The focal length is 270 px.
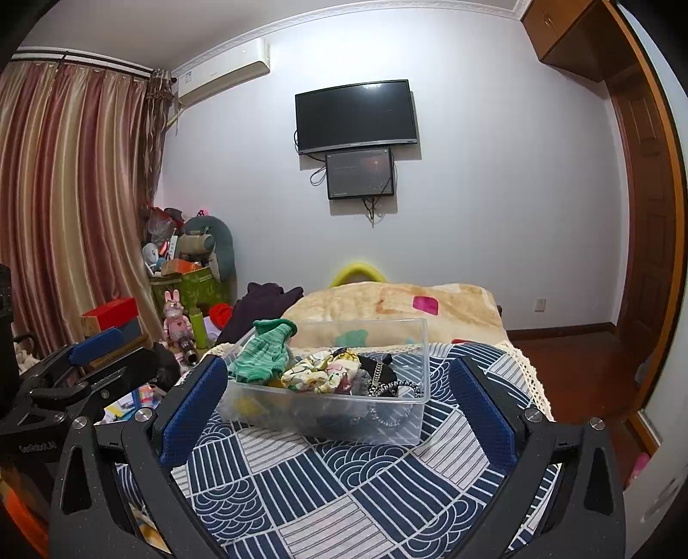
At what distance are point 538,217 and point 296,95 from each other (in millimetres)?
1739

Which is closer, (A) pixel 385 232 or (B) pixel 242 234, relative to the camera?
(A) pixel 385 232

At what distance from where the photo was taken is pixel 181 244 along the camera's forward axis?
1.70 m

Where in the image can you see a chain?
[388, 386]

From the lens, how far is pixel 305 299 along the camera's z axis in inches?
36.90

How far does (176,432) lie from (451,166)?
1.68 m

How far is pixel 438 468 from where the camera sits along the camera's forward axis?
0.19m

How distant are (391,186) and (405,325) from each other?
4.133 feet

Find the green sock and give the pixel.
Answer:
(262, 354)

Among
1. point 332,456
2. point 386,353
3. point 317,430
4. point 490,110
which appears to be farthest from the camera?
point 490,110

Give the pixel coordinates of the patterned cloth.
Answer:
(320, 369)

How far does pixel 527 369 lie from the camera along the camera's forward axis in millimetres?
282

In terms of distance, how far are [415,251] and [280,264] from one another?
899 millimetres

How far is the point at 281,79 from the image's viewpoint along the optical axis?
1.42 m

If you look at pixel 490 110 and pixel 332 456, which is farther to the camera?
pixel 490 110

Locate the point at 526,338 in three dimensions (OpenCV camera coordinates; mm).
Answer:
(1352, 378, 1523)

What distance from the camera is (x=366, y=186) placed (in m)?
1.46

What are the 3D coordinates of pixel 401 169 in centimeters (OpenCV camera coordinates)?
(38.8, -69.1, 144.9)

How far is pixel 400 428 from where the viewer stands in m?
0.22

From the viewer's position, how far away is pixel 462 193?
1399 mm
